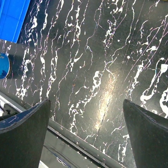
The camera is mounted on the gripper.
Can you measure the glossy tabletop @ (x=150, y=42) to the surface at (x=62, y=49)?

25.0 cm

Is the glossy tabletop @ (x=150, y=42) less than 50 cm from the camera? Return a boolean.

true

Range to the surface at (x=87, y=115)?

38.3 cm

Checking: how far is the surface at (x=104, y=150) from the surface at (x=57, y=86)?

23.2 cm

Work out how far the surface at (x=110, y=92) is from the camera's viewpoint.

34.6 cm

